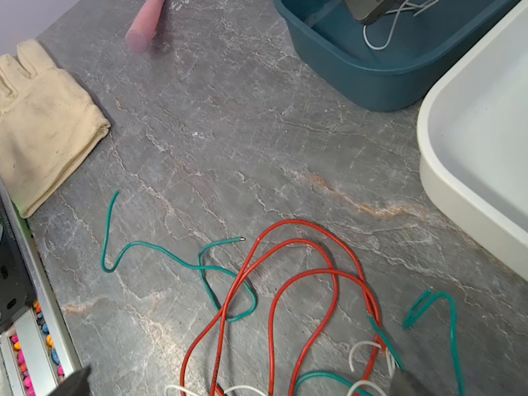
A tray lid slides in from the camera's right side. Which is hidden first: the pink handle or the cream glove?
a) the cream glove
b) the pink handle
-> b
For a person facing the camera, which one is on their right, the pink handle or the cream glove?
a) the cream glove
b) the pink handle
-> a
